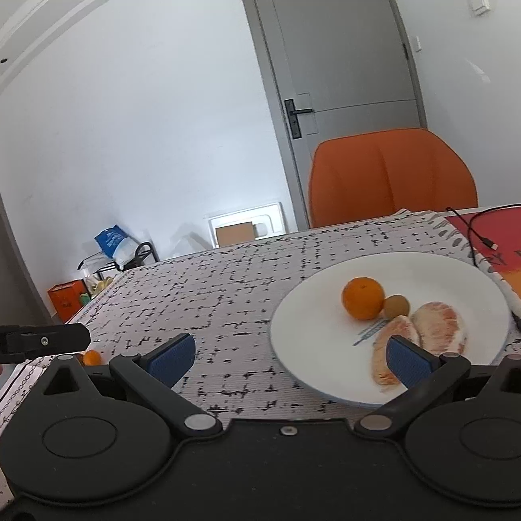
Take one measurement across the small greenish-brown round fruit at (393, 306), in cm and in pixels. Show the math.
Actual size ~ 2.5 cm
Endpoints: (383, 309), (409, 303)
Size in pixels = sqrt((409 - 383)**2 + (309 - 303)**2) = 27 px
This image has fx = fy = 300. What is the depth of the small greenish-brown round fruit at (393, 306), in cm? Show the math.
Distance from the camera = focal length * actual size / size in pixels = 300 * 2.5 / 27 = 27.8 cm
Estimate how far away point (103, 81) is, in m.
1.455
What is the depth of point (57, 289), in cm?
196.1
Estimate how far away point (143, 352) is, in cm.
31.7
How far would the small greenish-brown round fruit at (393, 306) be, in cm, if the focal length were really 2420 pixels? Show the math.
Distance from the camera = focal length * actual size / size in pixels = 2420 * 2.5 / 27 = 224.1 cm
